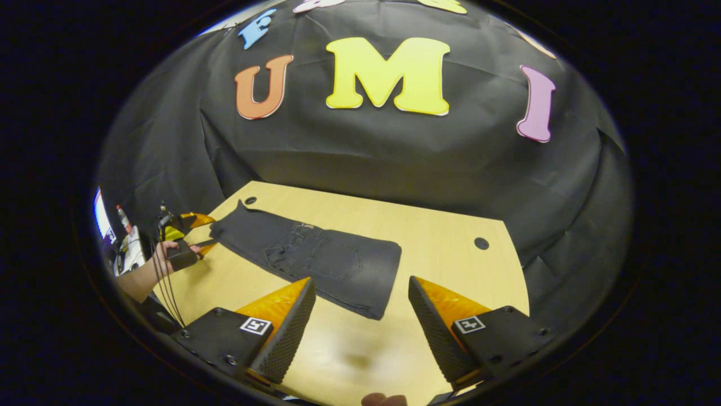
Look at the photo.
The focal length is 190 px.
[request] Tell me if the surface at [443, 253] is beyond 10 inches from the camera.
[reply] Yes.
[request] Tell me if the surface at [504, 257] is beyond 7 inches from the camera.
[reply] Yes.
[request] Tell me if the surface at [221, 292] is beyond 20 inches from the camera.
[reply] No.
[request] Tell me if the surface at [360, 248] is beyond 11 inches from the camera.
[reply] Yes.
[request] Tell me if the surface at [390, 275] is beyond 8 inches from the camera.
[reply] Yes.
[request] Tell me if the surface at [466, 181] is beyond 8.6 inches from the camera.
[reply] Yes.
